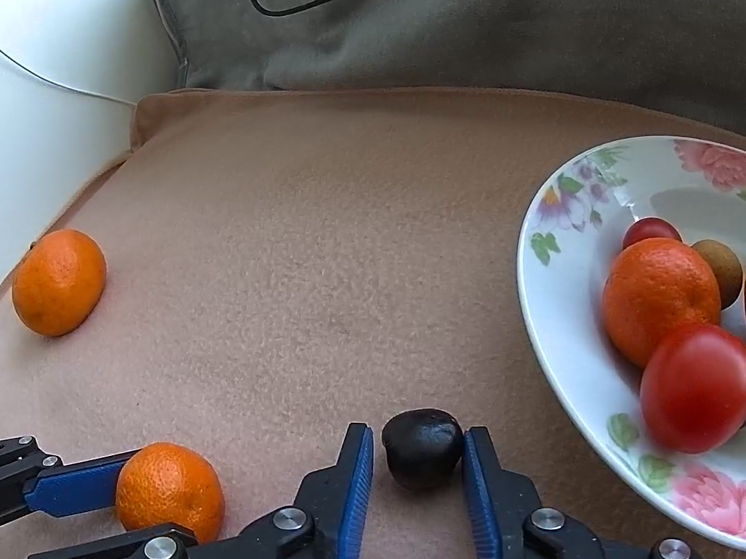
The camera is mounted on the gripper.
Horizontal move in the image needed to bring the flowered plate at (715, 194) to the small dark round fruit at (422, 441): left.
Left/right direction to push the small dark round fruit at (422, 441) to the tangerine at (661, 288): right.
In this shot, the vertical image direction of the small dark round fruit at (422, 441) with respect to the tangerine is down.
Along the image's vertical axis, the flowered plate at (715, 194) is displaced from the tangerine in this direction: up.
